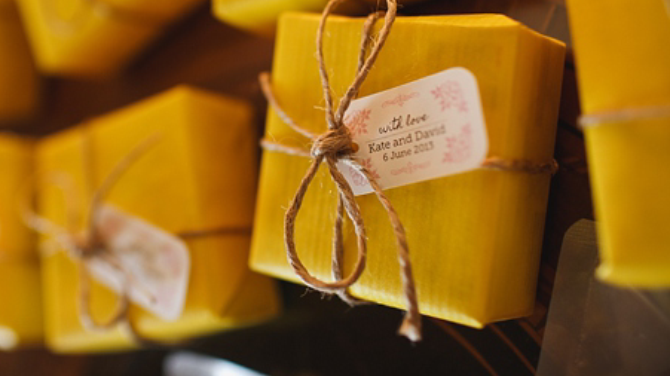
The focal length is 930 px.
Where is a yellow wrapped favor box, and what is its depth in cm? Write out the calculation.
Location: (434, 213)
Opposite edges: (342, 17), (502, 317)
Apparent span = √((502 - 342)² + (317 - 17)²) = 340 px
Real span ≈ 8.0 cm
Distance from the camera = focal length × real span / apparent span = 930 × 8.0 / 340 = 21.9 cm
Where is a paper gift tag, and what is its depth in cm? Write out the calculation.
Location: (416, 131)
Opposite edges: (337, 165), (480, 104)
Apparent span = √((480 - 337)² + (165 - 104)²) = 155 px
Real span ≈ 3.7 cm
Distance from the camera = focal length × real span / apparent span = 930 × 3.7 / 155 = 22.2 cm
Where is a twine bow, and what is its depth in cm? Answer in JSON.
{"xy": [343, 152], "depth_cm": 22.5}
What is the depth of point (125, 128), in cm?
31.0
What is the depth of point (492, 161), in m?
0.208
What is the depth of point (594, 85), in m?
0.195
